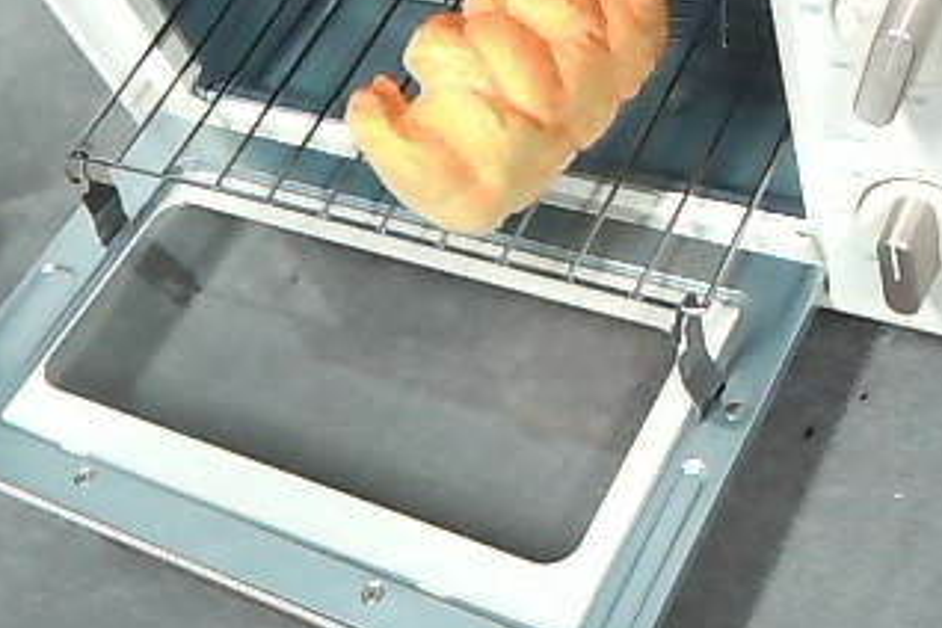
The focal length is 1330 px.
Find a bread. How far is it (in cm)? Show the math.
Pixel: (555, 39)
Edges: (462, 9), (594, 141)
Span in pixels = sqrt((594 - 462)^2 + (141 - 9)^2) = 187 px
Real span: about 5.4 cm
Distance from the camera = focal length * real span / span in pixels = 1330 * 5.4 / 187 = 38.4 cm
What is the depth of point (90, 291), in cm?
51.5
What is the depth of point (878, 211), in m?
0.369
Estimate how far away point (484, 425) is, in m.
0.471
